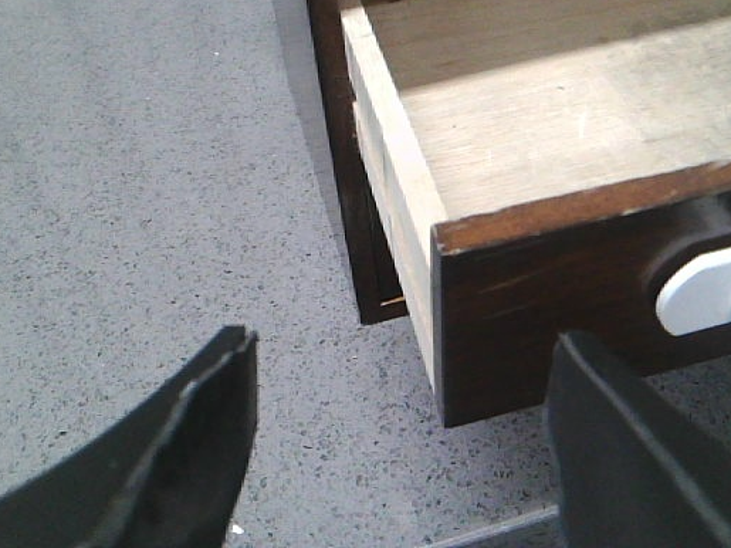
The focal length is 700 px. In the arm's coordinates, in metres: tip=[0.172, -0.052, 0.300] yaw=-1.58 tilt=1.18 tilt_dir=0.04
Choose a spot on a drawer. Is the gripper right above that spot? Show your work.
Drawer: at (606, 92)
Spot straight below the gripper: below the image
Error right in the image ≈ 0.081 m
Error up in the image ≈ 0.186 m
Image right, in the arm's axes = (cos(yaw), sin(yaw)) = (cos(-1.58), sin(-1.58)) = (-0.009, -1.000)
Image up, in the arm's axes = (-sin(yaw), cos(yaw)) = (1.000, -0.009)
Move = error right · image right + error up · image up = 0.081 · (-0.009, -1.000) + 0.186 · (1.000, -0.009) = (0.185, -0.083) m
Goal = tip + move = (0.172, -0.052) + (0.185, -0.083) = (0.357, -0.135) m
Distance to move = √(0.185² + (-0.083)²) = 0.203 m
Lined up (within 0.02 m)? 0.203 ≥ 0.02, so no
